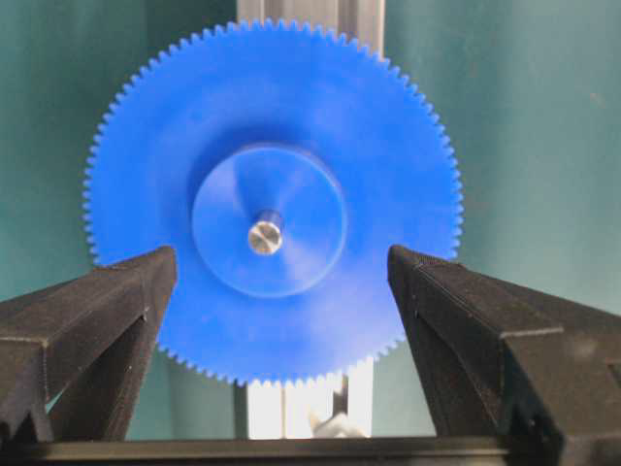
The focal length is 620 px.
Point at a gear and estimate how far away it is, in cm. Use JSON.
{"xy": [270, 150], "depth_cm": 22.3}
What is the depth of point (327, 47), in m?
0.221
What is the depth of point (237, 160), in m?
0.224
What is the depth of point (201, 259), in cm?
24.1
